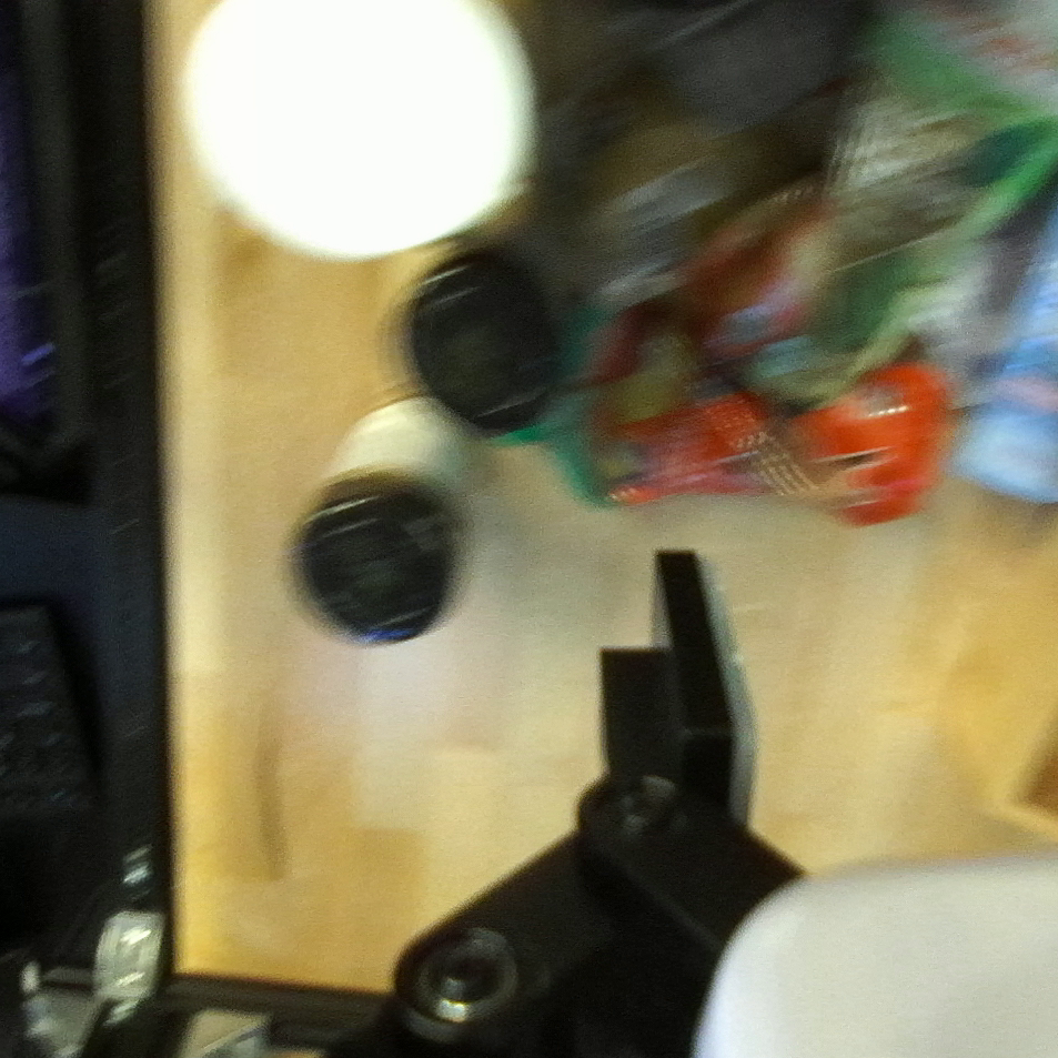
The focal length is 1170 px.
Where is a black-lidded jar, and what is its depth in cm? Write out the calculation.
Position in the image: (382, 526)
Endpoints: (318, 503), (460, 535)
Span in pixels = √((460 − 318)² + (535 − 503)²) = 146 px
Real span ≈ 3.8 cm
Distance from the camera = focal length × real span ÷ span in pixels = 1170 × 3.8 ÷ 146 = 30.5 cm
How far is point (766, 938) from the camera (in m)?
0.088
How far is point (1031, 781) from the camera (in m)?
0.403
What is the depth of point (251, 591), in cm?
43.1
